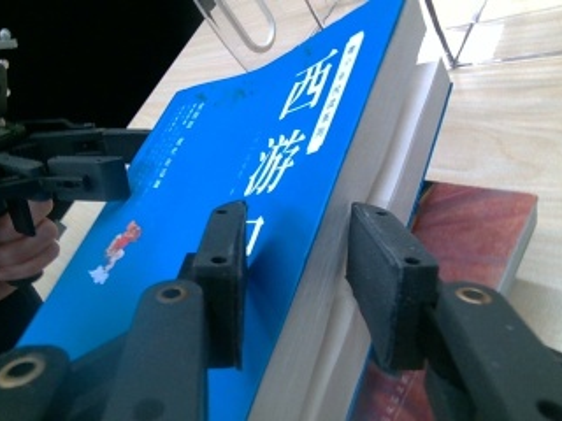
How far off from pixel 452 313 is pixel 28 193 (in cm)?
20.8

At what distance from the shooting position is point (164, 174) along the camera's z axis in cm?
19.4

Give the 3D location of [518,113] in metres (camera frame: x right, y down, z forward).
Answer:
(0.131, -0.054, 0.215)

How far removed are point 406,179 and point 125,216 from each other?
0.143 m

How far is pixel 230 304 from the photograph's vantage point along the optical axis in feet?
0.235

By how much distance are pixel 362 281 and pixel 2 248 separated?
0.845 feet

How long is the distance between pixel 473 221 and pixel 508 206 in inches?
0.47

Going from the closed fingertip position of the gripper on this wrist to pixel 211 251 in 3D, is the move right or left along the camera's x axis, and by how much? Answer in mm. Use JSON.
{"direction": "left", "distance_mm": 17}

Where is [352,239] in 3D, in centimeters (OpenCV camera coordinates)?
(1.7, 0.7, 9.4)

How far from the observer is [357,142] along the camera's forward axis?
100mm

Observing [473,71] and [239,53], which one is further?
[239,53]

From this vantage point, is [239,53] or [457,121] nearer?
[457,121]

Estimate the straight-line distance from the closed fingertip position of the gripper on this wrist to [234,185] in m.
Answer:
0.036

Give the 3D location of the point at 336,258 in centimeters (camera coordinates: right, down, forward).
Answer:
(1.4, 1.2, 9.6)

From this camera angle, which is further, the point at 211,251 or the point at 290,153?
the point at 290,153

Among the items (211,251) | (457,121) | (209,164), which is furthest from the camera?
(457,121)

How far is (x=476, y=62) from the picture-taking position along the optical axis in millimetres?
249

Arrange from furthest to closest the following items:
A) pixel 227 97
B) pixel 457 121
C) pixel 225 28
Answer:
pixel 225 28, pixel 457 121, pixel 227 97

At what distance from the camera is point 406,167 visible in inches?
4.45

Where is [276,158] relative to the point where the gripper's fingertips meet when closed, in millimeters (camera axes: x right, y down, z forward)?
(-5, -23, 11)

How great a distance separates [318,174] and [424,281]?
0.040 metres

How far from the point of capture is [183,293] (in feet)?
0.214

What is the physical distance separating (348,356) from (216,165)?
0.319 feet

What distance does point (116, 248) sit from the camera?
0.182m

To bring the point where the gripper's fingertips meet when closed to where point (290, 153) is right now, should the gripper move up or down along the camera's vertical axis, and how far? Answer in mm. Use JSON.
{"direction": "up", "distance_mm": 24}

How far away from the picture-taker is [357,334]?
0.099m

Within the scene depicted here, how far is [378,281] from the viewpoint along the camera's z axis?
79 millimetres
